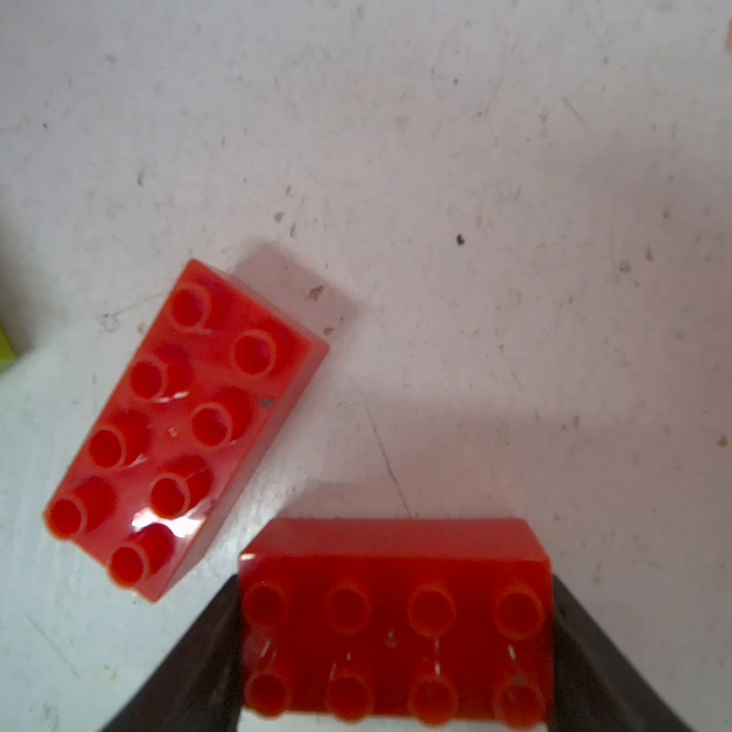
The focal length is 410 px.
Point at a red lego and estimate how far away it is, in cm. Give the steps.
Pixel: (226, 362)
Opposite edges: (101, 563), (262, 299)
Apparent span = sqrt((262 - 101)**2 + (563 - 299)**2) = 309 px
Actual span ~ 6.4 cm
Distance from the camera = focal length * actual span / apparent span = 410 * 6.4 / 309 = 8.5 cm
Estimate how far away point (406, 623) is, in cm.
8.0
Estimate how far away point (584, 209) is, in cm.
9.8
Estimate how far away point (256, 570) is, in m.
0.082
